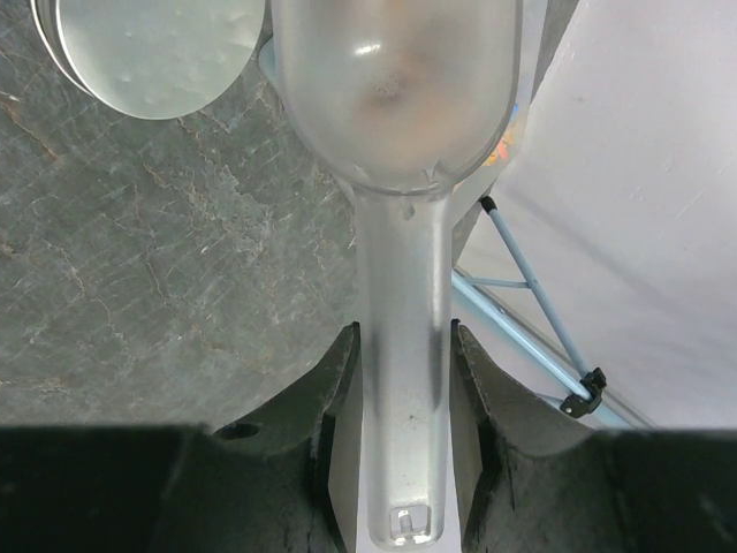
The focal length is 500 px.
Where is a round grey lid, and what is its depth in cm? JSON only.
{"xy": [160, 52], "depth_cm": 18.5}
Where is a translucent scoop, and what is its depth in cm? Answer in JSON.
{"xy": [401, 105], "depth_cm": 11.4}
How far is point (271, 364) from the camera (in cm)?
51.7
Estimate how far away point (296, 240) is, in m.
0.387
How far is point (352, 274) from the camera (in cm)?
53.8
